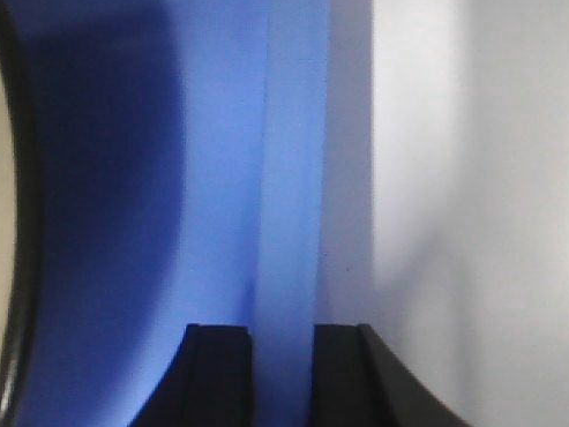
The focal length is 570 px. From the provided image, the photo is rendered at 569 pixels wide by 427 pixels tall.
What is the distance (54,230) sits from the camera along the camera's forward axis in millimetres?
172

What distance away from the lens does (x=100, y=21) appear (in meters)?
0.17

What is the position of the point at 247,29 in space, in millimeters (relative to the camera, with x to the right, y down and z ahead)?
(-10, -52, 162)

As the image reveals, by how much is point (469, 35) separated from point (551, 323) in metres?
0.07

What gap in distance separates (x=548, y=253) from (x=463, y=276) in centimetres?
1.9

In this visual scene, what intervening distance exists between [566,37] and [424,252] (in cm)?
5.8

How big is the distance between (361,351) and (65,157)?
121 millimetres

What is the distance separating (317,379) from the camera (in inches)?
3.54

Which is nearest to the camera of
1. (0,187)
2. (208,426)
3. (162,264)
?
(208,426)

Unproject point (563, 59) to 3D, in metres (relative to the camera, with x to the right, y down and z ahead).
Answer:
(0.063, -0.035, 0.132)

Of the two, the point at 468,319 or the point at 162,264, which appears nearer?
the point at 468,319

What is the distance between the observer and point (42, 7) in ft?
0.57

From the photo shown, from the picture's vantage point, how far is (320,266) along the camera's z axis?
14.9cm

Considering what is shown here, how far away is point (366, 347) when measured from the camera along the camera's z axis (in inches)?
3.80

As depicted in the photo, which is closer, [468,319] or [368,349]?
[368,349]

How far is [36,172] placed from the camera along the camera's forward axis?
9.8cm

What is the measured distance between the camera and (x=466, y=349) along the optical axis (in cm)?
13.4

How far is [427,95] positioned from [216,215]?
0.206ft

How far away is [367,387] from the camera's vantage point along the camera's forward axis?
90 mm

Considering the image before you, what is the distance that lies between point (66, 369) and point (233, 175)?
7.0cm

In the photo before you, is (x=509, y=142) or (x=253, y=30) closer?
(x=509, y=142)

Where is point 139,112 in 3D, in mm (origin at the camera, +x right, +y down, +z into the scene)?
(-42, -29, 167)

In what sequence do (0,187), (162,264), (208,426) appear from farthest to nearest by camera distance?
(162,264) > (0,187) > (208,426)
